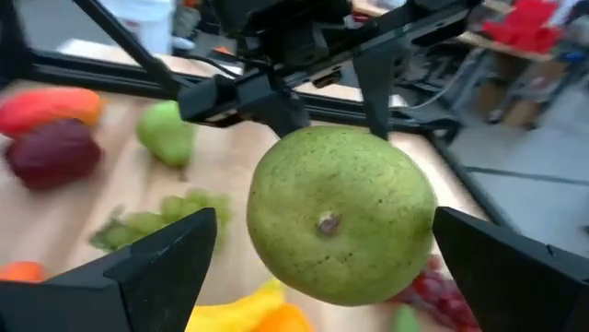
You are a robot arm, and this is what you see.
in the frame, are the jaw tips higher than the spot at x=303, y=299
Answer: yes
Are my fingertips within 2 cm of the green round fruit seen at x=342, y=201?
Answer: yes
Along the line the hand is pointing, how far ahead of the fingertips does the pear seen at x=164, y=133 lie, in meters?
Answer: 0.261 m
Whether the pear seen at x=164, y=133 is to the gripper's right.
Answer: no
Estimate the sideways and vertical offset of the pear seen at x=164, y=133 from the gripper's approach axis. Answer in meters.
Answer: left by 0.173 m, then down by 0.033 m
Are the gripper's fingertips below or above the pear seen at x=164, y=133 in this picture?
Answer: below
